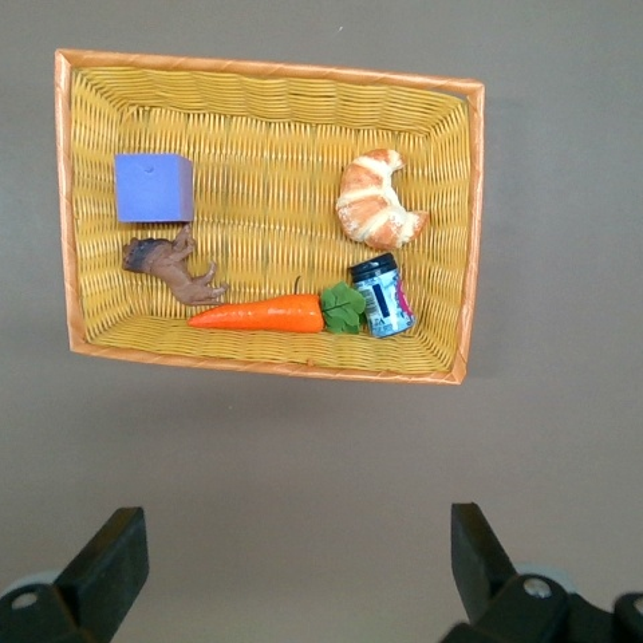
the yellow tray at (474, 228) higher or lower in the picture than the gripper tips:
higher
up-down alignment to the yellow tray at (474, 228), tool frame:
11.1 cm up
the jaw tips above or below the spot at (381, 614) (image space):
above
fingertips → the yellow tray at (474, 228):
38.4 cm
